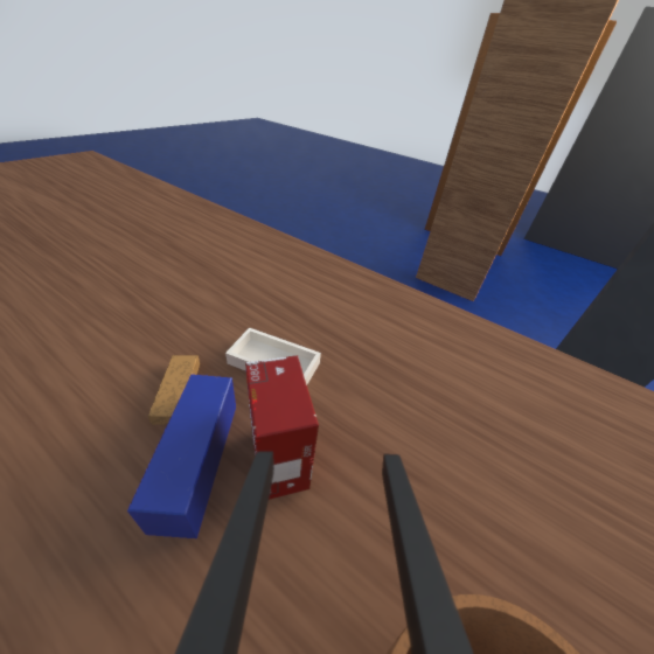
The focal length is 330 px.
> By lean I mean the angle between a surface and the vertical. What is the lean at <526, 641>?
4°
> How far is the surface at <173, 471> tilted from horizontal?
0°
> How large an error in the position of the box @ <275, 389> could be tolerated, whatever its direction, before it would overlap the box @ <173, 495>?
1.7 cm
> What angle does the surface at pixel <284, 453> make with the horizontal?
90°
